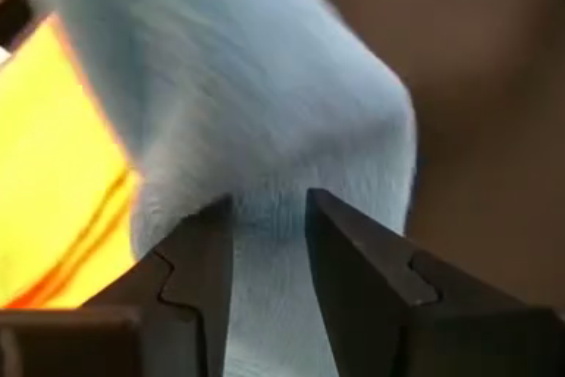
Need depth of the cloth located at x=257, y=109 from the camera.
A) 159 millimeters
B) 45 millimeters
C) 104 millimeters
D) 68 millimeters
=> C
What lateral correction lines the TCP up with the cloth located at x=257, y=109?
=> Left by 3 millimeters.
Up or down, going by the wrist camera, to point the end effector at the cloth located at x=257, y=109?
A) up
B) down
=> A
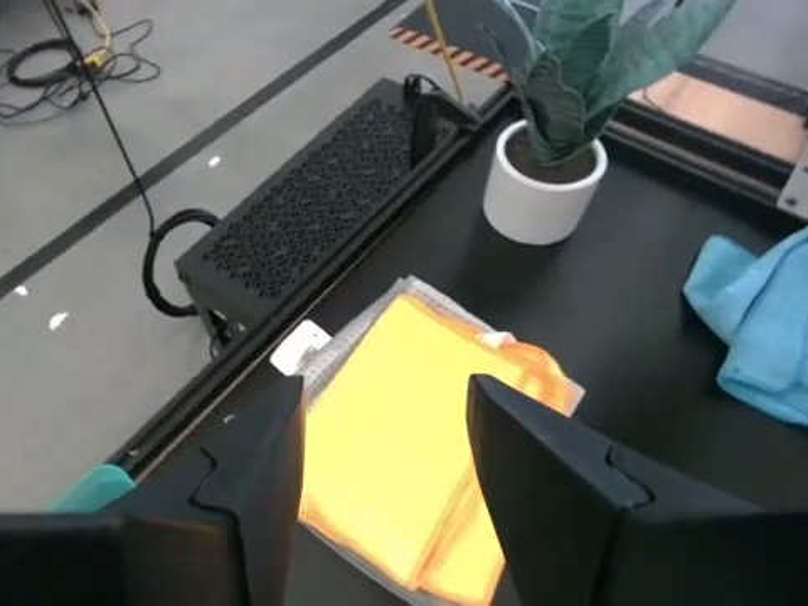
Need depth of the yellow-orange towel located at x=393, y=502 from the camera.
A) 42 millimeters
B) 86 millimeters
C) 365 millimeters
D) 177 millimeters
=> C
What lateral correction lines the TCP up with the yellow-orange towel?
A) left by 25 millimeters
B) right by 25 millimeters
=> B
Up or down, going by the wrist camera, to point the end effector at the yellow-orange towel?
A) up
B) down
=> B
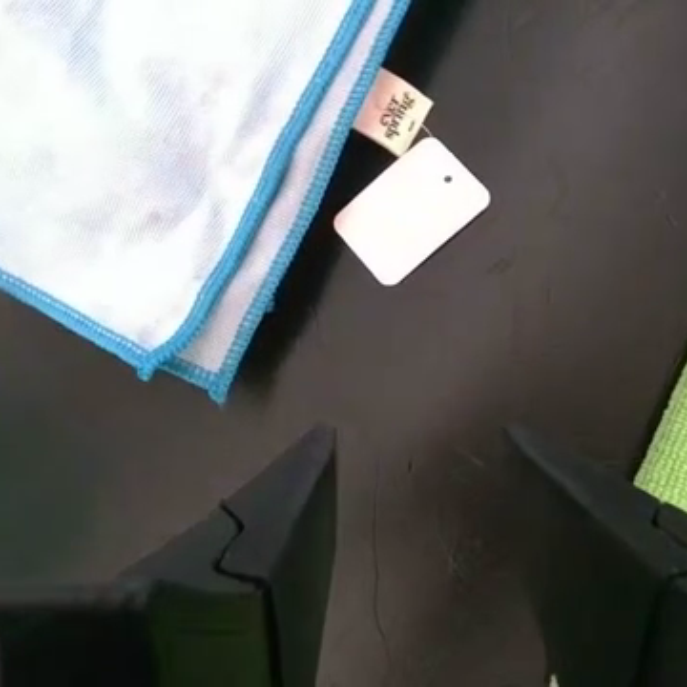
Need depth of the small white tag located at x=395, y=105 from the camera.
A) 229 millimeters
B) 126 millimeters
=> A
Up or down, going by the wrist camera, to point the end effector at the small white tag located at x=395, y=105?
A) up
B) down
=> A
